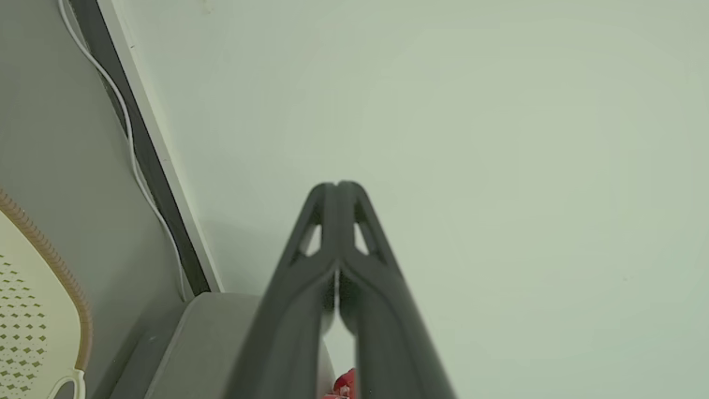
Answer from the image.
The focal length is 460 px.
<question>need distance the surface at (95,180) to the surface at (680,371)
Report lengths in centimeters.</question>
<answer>105.3 cm.</answer>
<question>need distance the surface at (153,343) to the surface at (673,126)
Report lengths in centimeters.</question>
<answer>75.1 cm.</answer>
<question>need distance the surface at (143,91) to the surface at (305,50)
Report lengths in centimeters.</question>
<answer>24.8 cm.</answer>
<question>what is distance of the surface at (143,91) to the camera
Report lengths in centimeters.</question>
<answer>62.9 cm.</answer>
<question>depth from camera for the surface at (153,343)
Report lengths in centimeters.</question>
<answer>64.7 cm.</answer>
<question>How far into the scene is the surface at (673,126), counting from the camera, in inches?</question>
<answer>23.1 in.</answer>
